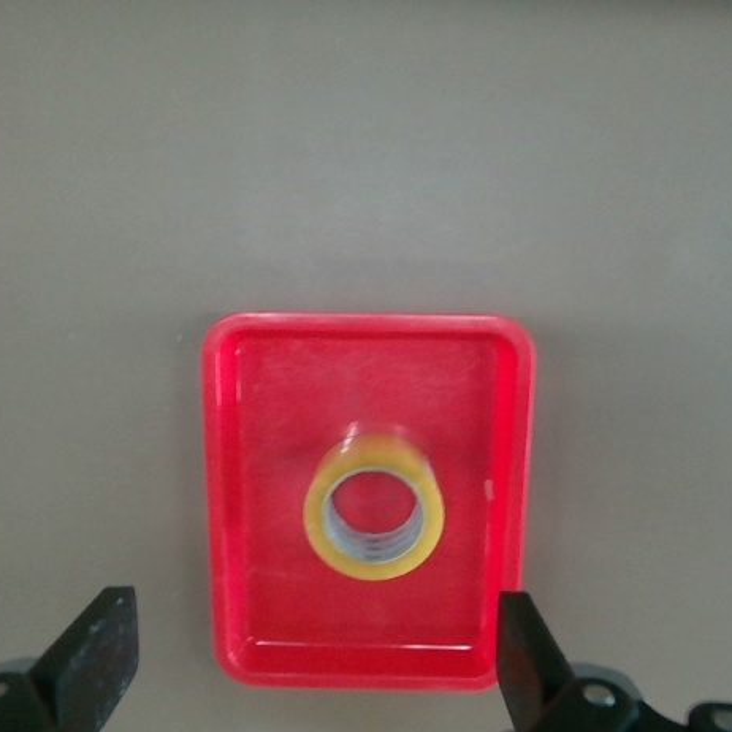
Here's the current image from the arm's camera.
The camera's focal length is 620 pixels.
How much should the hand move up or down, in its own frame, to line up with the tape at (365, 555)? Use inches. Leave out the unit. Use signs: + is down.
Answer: 4.8
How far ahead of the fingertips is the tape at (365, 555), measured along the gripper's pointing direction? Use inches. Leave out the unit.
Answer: 13.1
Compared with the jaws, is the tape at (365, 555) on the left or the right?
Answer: right
